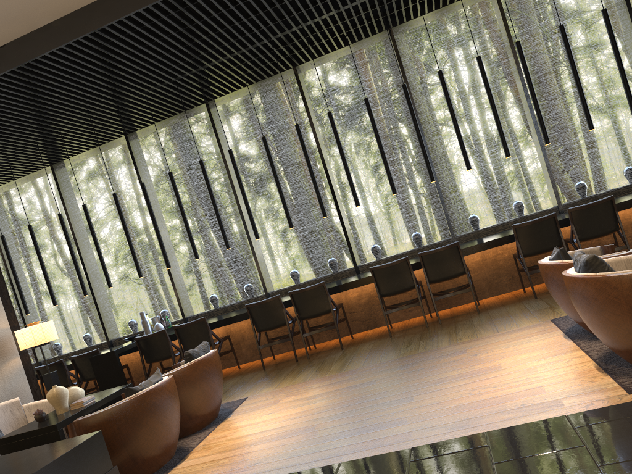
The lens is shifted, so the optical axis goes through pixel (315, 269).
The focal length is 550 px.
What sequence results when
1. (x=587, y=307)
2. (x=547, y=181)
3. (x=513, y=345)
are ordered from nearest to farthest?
(x=587, y=307) < (x=513, y=345) < (x=547, y=181)

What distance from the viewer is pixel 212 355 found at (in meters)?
4.79

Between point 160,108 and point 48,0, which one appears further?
point 160,108

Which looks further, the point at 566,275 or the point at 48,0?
the point at 48,0

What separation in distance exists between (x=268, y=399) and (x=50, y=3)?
14.0 ft

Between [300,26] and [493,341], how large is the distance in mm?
4722

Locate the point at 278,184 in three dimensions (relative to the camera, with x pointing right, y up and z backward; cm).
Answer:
(-49, 113, -723)

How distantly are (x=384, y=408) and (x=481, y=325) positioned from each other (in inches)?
79.7

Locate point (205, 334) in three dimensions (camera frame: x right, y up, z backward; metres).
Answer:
(-1.39, -0.81, -6.84)

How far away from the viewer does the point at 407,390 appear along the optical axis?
4.01m

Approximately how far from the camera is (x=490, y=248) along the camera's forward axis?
6379mm

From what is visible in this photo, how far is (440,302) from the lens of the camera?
690cm

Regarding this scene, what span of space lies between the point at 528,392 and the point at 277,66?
656 centimetres

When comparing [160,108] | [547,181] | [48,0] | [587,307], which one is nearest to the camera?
[587,307]

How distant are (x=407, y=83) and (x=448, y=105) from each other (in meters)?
1.43

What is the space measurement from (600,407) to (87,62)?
19.7 feet

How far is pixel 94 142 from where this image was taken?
28.8 feet

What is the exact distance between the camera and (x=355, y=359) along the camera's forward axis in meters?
5.62

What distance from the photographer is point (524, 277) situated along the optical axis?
6.65 m

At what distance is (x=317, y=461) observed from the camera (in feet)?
10.4

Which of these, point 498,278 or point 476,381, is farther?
point 498,278

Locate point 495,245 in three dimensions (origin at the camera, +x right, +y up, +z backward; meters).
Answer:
(2.10, 0.28, -6.36)

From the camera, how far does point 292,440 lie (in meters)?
3.69
